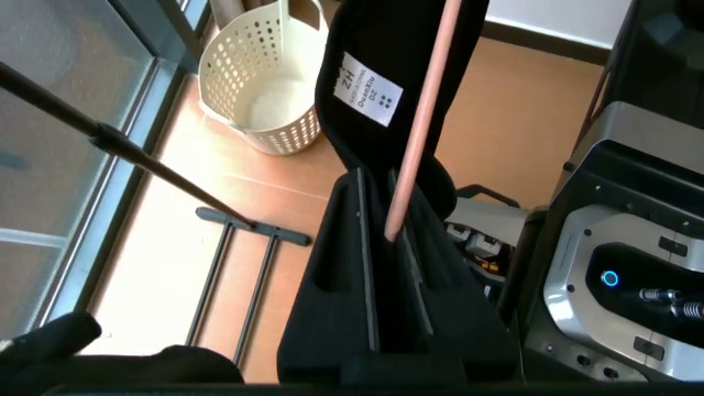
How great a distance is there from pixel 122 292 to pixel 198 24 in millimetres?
1036

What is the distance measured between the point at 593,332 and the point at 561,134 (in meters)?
1.240

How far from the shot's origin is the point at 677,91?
39.7 centimetres

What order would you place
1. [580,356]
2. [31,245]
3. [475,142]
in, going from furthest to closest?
[475,142]
[31,245]
[580,356]

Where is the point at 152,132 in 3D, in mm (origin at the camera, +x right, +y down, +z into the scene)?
(-721, -245, 1300)

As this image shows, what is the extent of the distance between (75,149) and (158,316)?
1.963ft

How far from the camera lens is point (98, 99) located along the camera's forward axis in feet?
3.635

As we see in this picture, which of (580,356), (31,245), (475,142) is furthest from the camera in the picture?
(475,142)

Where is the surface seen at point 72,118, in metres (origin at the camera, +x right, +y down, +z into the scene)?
(-0.303, -0.089, 0.386)

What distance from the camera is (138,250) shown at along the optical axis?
49.47 inches

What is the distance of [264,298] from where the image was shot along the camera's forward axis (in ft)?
4.021

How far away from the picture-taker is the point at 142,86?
4.270 feet

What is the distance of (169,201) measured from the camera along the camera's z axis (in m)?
1.299

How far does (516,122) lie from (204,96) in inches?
44.52

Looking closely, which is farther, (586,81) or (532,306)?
(586,81)

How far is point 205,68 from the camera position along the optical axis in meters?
1.069

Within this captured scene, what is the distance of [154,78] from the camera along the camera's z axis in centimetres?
133.2

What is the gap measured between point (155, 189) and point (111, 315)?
454 millimetres

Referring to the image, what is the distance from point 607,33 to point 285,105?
122.6cm

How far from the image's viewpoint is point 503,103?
1402 mm

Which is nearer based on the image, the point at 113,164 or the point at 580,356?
the point at 580,356

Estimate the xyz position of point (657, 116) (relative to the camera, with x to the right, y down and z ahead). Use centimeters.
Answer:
(34.1, -9.2, 38.9)

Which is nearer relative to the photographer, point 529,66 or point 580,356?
point 580,356
